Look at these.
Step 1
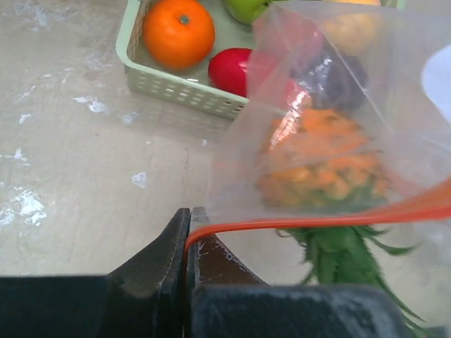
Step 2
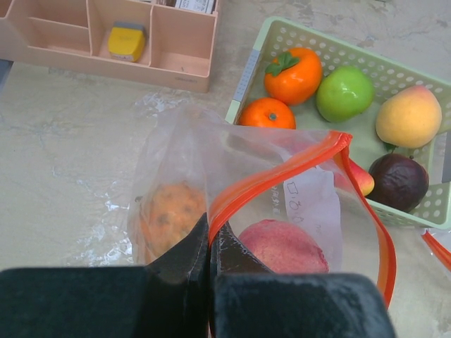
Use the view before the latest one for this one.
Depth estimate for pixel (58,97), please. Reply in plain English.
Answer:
The camera sees pixel (58,97) at a depth of 34.9 cm.
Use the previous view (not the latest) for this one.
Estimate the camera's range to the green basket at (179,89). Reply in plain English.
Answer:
The green basket at (179,89) is at a depth of 33.3 cm.
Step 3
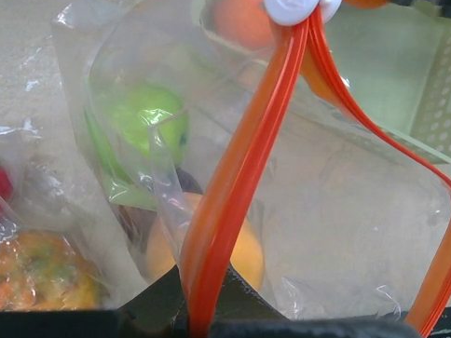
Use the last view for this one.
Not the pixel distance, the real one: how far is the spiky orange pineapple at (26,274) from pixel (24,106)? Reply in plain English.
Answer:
From the spiky orange pineapple at (26,274) to pixel (24,106) it is 16.5 cm.
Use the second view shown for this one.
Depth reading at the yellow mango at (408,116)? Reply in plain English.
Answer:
The yellow mango at (408,116) appears at a camera distance of 35.9 cm.
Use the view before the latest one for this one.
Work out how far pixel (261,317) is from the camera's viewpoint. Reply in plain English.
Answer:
Pixel (261,317) is at a depth of 2.9 cm.
